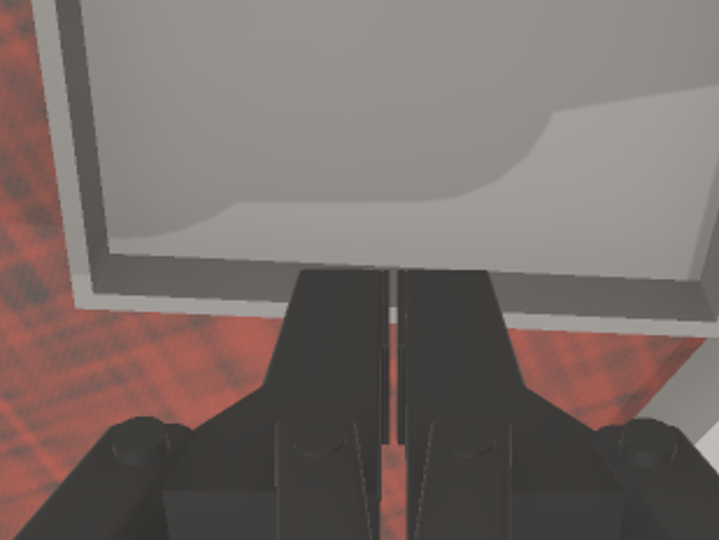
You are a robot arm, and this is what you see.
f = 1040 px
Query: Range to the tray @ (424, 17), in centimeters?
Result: The camera is 16.3 centimeters from the tray @ (424, 17).
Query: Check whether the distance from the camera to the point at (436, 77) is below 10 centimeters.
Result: nope
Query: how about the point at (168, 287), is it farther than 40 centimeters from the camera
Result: nope
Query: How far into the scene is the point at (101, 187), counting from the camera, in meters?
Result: About 0.182 meters.
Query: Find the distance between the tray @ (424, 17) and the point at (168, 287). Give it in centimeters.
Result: Close to 6.4 centimeters.
